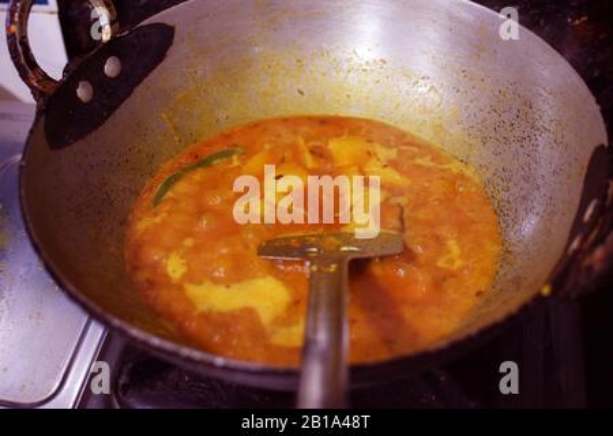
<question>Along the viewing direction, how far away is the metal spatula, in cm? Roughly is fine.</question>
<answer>54 cm.</answer>
